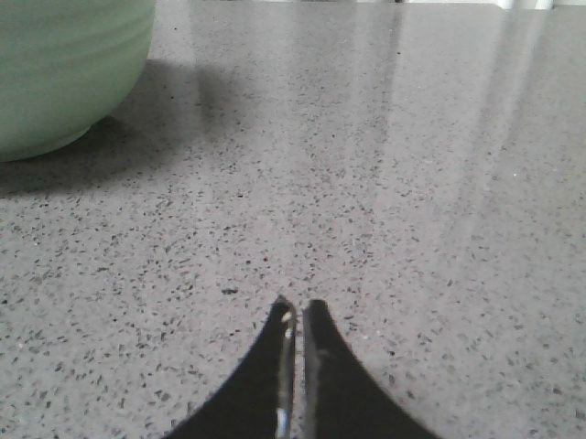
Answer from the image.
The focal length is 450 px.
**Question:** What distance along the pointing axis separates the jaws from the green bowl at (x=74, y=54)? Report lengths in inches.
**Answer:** 4.5

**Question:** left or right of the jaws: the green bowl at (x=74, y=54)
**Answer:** left

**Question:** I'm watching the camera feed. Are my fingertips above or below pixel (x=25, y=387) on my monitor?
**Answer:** above

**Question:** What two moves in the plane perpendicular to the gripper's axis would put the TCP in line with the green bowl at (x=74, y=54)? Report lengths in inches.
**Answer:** left: 3.8 / up: 2.6

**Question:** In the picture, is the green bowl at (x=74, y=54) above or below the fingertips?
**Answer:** above

